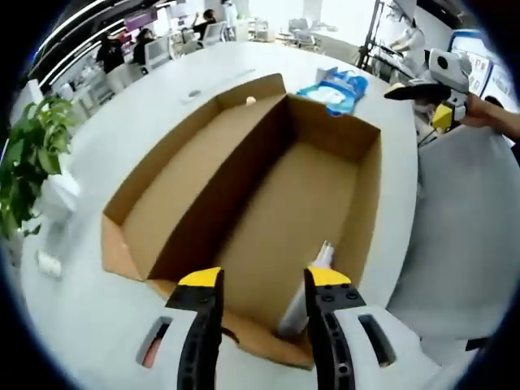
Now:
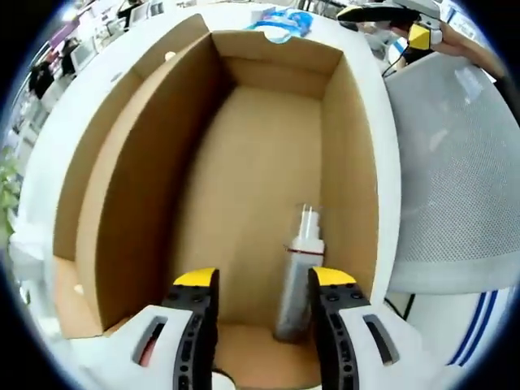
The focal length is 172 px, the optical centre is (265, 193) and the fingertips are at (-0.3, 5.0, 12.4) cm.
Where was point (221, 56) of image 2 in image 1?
[291, 114]
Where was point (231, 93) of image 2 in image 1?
[293, 146]
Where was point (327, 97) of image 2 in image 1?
[363, 164]
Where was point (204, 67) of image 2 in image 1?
[277, 121]
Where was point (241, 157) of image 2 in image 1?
[291, 197]
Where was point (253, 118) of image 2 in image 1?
[306, 170]
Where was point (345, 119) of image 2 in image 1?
[370, 186]
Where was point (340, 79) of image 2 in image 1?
[374, 152]
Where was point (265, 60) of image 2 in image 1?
[322, 125]
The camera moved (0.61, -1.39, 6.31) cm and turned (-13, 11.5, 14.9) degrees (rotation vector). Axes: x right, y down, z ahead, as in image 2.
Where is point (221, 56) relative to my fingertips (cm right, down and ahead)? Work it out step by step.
Same point in image 1: (291, 114)
Lens distortion: too large to triangulate
Estimated depth ~ 15.3 cm
Right of the camera ~ -5.4 cm
Down from the camera ~ -16.5 cm
Offset = (right, down, depth) - fingertips = (-5.4, -16.5, 15.3) - (-0.3, 5.0, 12.4) = (-5.1, -21.5, 2.9) cm
Would the fingertips close on that exact spot? no
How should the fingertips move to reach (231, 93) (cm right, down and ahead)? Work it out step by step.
Same point in image 1: (293, 146)
Lens distortion: too large to triangulate
Estimated depth ~ 19.8 cm
Right of the camera ~ -4.6 cm
Down from the camera ~ -13.3 cm
Offset = (right, down, depth) - fingertips = (-4.6, -13.3, 19.8) - (-0.3, 5.0, 12.4) = (-4.3, -18.3, 7.4) cm
Would the fingertips close on that exact spot? no
